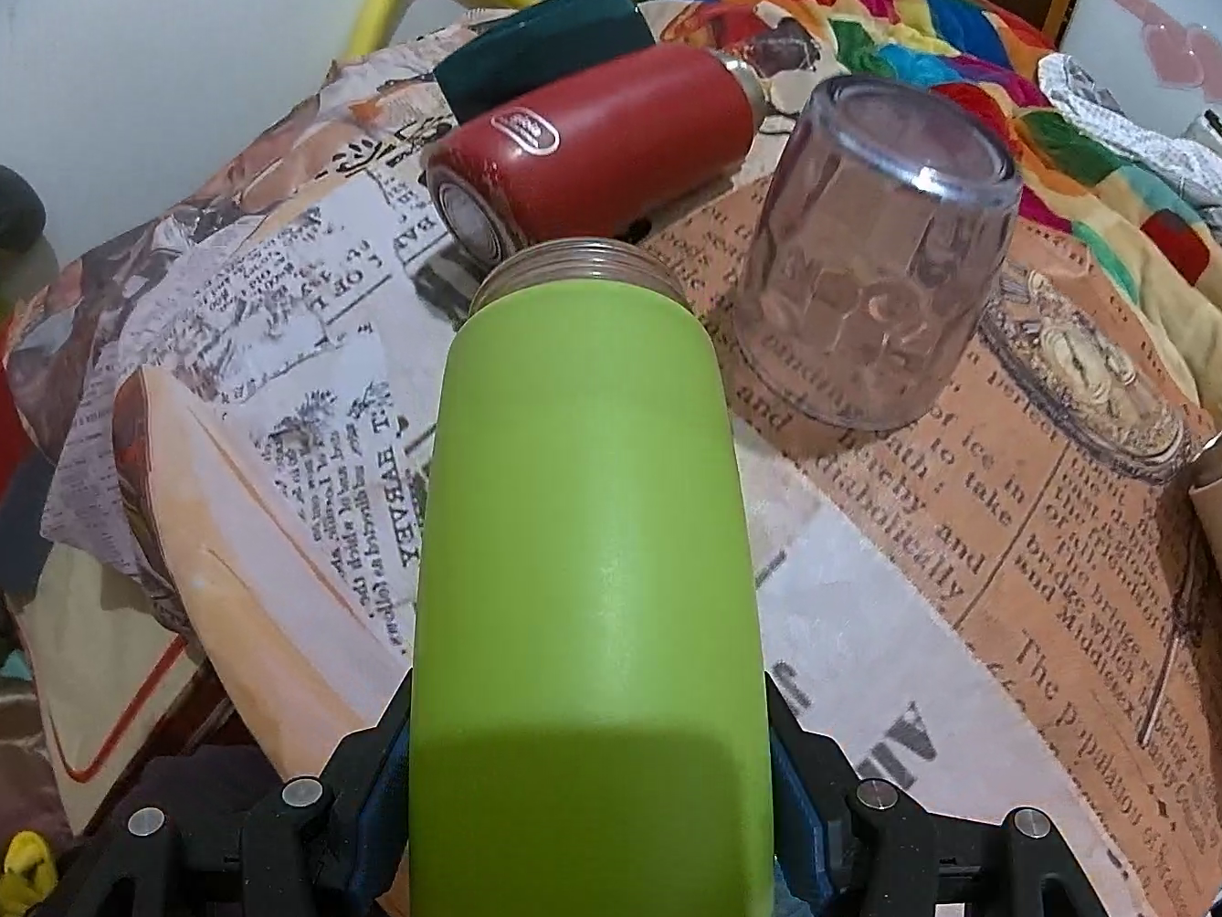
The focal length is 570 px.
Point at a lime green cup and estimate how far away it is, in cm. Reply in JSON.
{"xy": [591, 773], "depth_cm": 7.0}
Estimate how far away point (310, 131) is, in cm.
32.6
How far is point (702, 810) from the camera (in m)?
0.069
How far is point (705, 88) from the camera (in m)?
0.142
